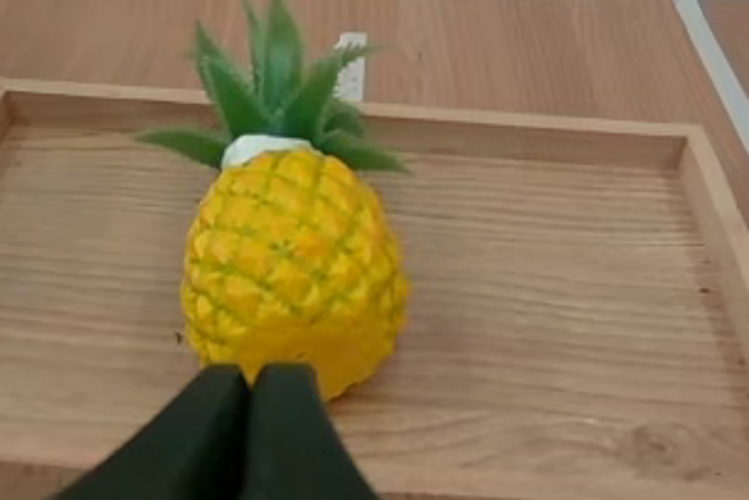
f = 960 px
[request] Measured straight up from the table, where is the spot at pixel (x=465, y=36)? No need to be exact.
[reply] Its height is 0.00 m.
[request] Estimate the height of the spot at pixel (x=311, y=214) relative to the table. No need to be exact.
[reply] It's 0.07 m up.
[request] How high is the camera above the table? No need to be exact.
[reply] The camera is at 0.22 m.
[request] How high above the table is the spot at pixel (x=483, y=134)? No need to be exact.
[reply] It's 0.02 m up.
